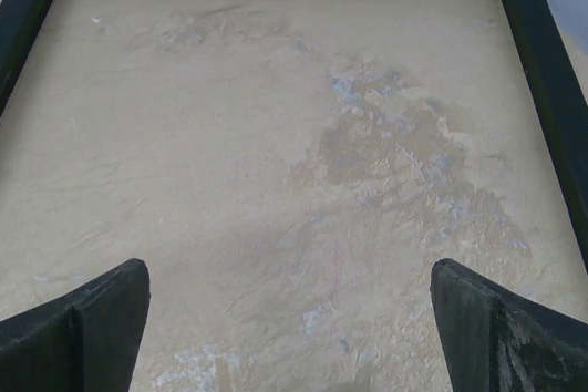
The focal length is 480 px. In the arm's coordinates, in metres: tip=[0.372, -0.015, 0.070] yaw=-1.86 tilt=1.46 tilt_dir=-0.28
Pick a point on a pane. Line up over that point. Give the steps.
Pane: pixel (274, 137)
Going straight down, the gripper lands at: (296, 339)
Gap right in the picture ≈ -0.011 m
Gap up in the picture ≈ 0.111 m
Picture right, in the arm's axes = (cos(yaw), sin(yaw)) = (cos(-1.86), sin(-1.86)) = (-0.285, -0.958)
Picture up, in the arm's axes = (-sin(yaw), cos(yaw)) = (0.958, -0.285)
Move = gap right × picture right + gap up × picture up = -0.011 × (-0.285, -0.958) + 0.111 × (0.958, -0.285) = (0.109, -0.021) m
New position = tip + move = (0.372, -0.015) + (0.109, -0.021) = (0.481, -0.036) m
Length of the move = √(0.109² + (-0.021)²) = 0.111 m
Lined up to begin with (within 0.02 m)? 0.111 ≥ 0.02, so no
